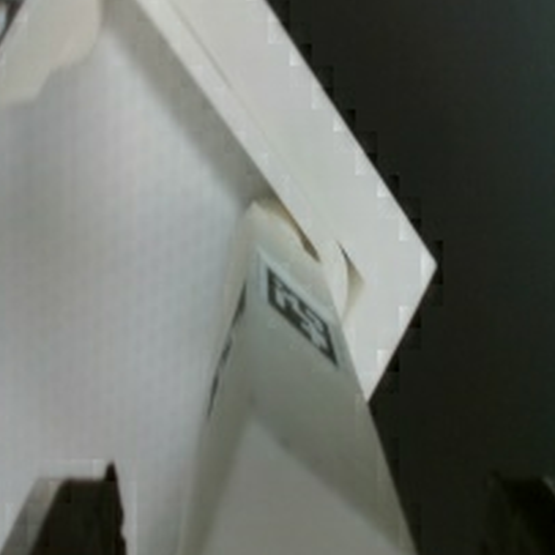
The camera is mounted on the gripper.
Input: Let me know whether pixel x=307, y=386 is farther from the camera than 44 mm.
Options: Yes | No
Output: Yes
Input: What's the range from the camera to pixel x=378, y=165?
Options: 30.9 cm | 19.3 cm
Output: 19.3 cm
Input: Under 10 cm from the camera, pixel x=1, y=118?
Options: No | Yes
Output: No
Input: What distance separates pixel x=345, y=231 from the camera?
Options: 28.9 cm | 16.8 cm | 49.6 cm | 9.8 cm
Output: 16.8 cm
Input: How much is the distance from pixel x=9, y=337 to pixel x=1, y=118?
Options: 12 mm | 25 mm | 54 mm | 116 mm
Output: 54 mm
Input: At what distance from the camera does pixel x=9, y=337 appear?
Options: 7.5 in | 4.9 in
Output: 7.5 in
